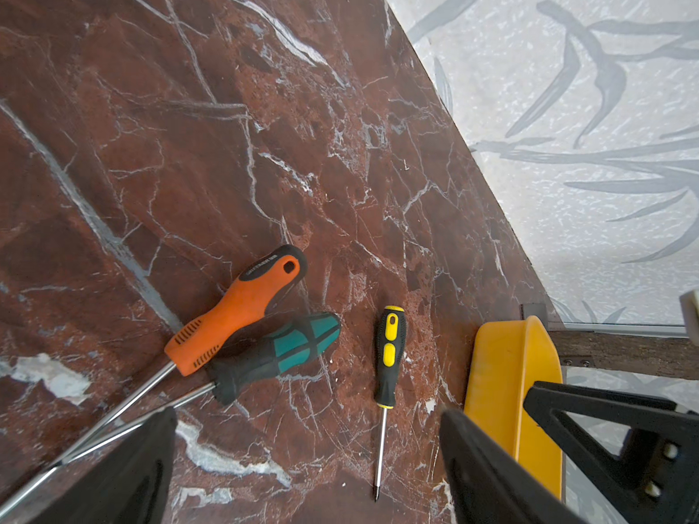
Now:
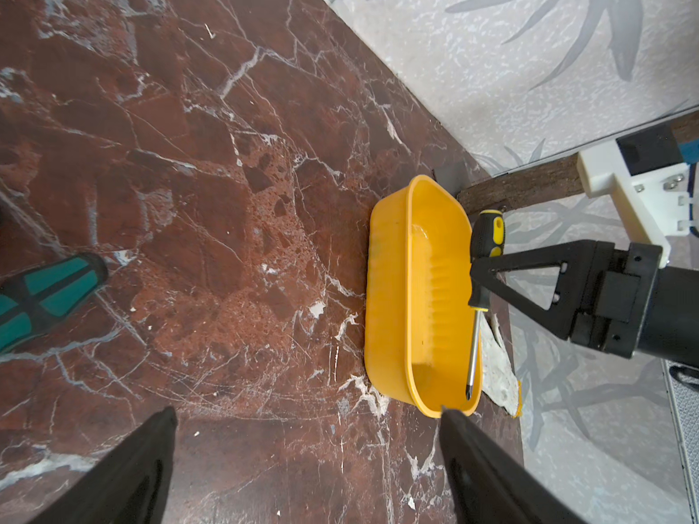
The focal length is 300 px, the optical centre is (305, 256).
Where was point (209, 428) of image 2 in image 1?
[351, 483]
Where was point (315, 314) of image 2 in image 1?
[428, 410]
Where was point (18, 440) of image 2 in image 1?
[258, 440]
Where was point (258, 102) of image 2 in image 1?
[422, 221]
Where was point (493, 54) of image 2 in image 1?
[596, 226]
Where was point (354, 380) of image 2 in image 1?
[444, 485]
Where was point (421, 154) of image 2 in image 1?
[515, 289]
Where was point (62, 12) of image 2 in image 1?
[340, 142]
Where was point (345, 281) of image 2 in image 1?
[451, 386]
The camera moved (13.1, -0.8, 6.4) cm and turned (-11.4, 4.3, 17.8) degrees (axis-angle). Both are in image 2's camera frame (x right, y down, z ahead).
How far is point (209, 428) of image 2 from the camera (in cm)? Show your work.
Same point in image 1: (351, 483)
Lens distortion: small, but non-square pixels can throw off triangulation
Depth by eye ≈ 21.5 cm
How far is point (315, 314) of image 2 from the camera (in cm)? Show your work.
Same point in image 1: (428, 410)
Lens distortion: small, but non-square pixels can throw off triangulation
Depth by eye ≈ 29.5 cm
